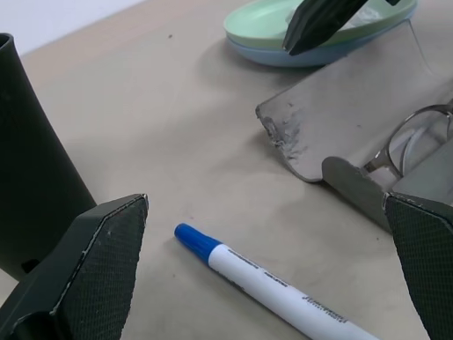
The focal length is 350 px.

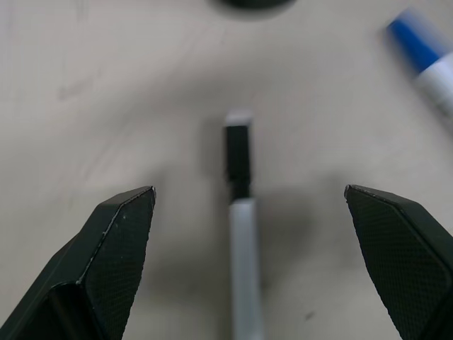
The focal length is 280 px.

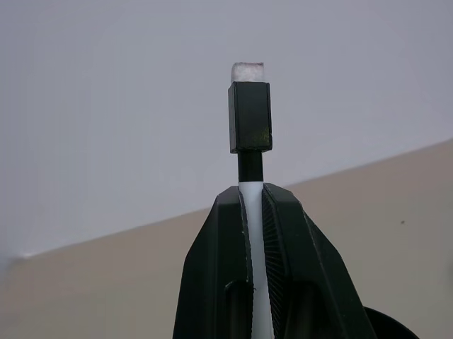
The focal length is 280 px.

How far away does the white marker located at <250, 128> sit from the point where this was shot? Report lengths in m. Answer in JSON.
{"answer_m": 0.096}
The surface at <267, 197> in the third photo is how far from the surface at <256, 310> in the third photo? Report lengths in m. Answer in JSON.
{"answer_m": 0.034}
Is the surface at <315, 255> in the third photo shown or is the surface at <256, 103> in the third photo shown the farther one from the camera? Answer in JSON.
{"answer": "surface at <256, 103> in the third photo shown"}
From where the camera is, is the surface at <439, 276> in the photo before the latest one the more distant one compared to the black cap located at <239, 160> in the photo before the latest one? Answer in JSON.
{"answer": false}
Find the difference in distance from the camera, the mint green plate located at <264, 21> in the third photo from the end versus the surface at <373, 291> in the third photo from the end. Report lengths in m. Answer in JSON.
{"answer_m": 0.263}
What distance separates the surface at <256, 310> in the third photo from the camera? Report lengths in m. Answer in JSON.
{"answer_m": 0.082}
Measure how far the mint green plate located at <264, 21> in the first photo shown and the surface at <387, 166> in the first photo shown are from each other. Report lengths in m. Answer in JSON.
{"answer_m": 0.276}
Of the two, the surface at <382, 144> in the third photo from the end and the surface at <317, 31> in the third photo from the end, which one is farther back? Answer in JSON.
{"answer": "surface at <317, 31> in the third photo from the end"}
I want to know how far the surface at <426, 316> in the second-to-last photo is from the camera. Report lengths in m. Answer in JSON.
{"answer_m": 0.062}
